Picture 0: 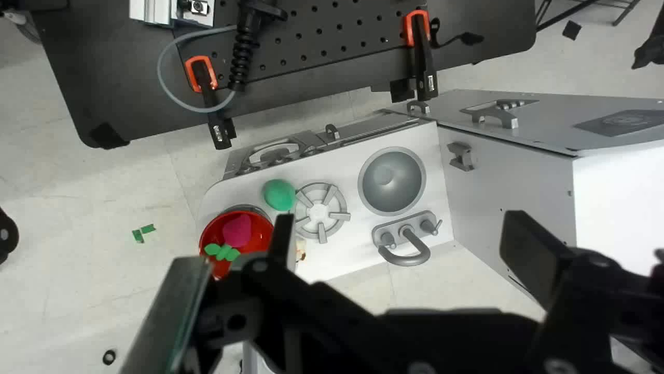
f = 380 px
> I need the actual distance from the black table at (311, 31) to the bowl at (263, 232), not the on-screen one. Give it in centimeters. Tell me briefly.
About 41.7cm apart.
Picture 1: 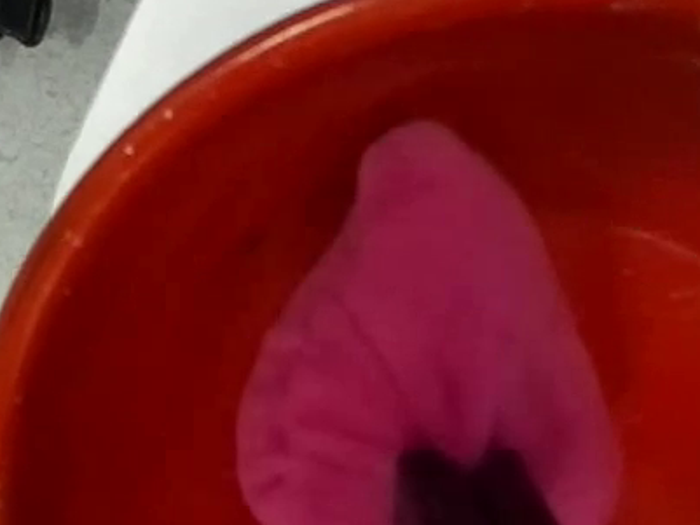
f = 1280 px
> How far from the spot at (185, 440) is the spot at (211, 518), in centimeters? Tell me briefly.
Just about 1.5cm.
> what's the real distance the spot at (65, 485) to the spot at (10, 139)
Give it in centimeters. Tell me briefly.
Close to 59.9cm.
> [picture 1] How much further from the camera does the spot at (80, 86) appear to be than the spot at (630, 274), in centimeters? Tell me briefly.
Around 53.0cm deeper.
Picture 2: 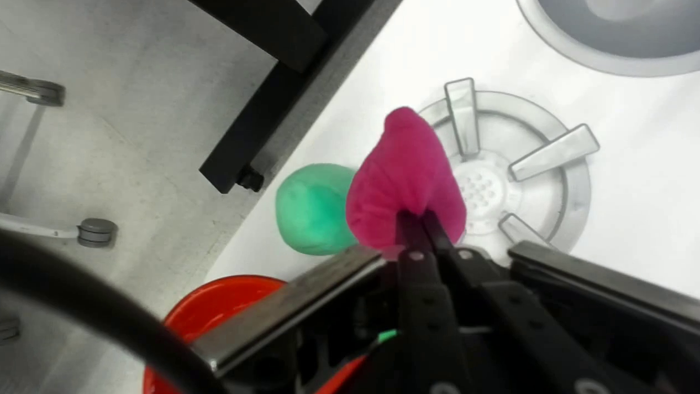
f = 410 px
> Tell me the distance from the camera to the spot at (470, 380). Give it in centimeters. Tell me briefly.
Close to 7.2cm.
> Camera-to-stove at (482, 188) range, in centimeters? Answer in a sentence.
I'd estimate 26.3cm.
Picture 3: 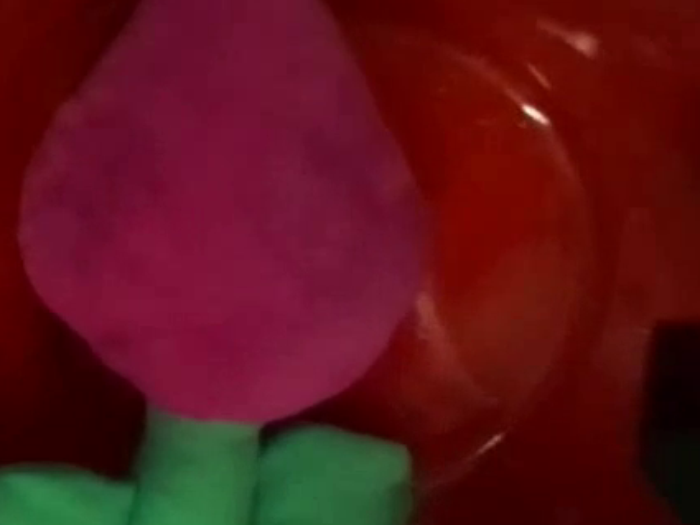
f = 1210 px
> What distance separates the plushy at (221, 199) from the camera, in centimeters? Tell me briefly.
Around 19.0cm.
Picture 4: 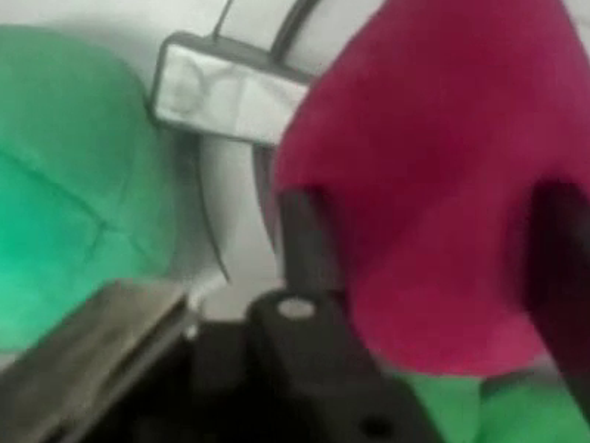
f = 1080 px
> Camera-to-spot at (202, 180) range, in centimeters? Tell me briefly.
22.9cm, roughly.
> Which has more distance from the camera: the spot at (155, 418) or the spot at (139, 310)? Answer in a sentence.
It's the spot at (139, 310).
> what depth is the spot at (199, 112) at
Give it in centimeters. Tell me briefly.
20.7cm or so.
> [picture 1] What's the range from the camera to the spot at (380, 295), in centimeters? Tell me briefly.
Roughly 18.0cm from the viewpoint.
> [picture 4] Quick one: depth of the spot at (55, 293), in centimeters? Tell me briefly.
18.9cm, roughly.
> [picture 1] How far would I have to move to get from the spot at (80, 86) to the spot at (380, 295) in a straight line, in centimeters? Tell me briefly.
roughly 58.5cm
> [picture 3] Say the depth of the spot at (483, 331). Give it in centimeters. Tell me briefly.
About 21.7cm.
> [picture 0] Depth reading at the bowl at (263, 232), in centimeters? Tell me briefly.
About 80.6cm.
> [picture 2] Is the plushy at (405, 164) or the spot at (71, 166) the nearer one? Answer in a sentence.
That's the plushy at (405, 164).
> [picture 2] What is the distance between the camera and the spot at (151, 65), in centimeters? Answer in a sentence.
I'd say 92.8cm.
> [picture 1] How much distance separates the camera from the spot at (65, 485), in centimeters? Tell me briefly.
Somewhere near 18.0cm.
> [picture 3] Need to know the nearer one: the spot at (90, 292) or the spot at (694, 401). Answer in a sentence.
The spot at (694, 401) is in front.
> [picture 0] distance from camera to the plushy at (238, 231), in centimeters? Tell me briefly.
Depth: 79.4cm.
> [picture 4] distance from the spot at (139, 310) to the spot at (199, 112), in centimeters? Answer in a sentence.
They're about 8.7cm apart.
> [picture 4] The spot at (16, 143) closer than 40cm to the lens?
Yes.
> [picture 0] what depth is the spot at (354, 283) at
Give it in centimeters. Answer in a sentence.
I'd say 137.3cm.
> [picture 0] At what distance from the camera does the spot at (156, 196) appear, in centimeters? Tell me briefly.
About 122.8cm.
